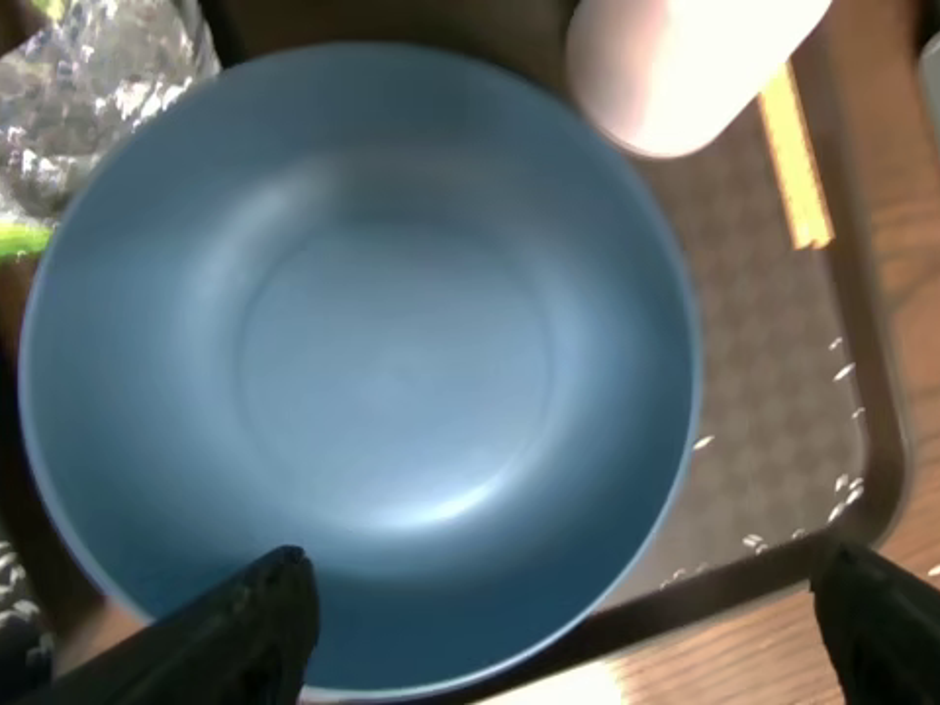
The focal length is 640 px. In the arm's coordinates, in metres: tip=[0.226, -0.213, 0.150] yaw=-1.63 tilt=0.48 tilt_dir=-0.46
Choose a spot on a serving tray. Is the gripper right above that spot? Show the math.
Serving tray: at (774, 431)
Where the gripper would land: (479, 433)
Offset right in the picture: about 0.125 m
Offset up in the picture: about -0.002 m
Picture right, in the arm's axes = (cos(yaw), sin(yaw)) = (cos(-1.63), sin(-1.63)) = (-0.059, -0.998)
Picture up, in the arm's axes = (-sin(yaw), cos(yaw)) = (0.998, -0.059)
Move = offset right * picture right + offset up * picture up = 0.125 * (-0.059, -0.998) + (-0.002) * (0.998, -0.059) = (-0.009, -0.125) m
Target = tip + move = (0.226, -0.213) + (-0.009, -0.125) = (0.217, -0.338) m
Length of the move = sqrt((-0.009)^2 + (-0.125)^2) = 0.125 m
Lined up (within 0.02 m)? 0.125 >= 0.02, so no
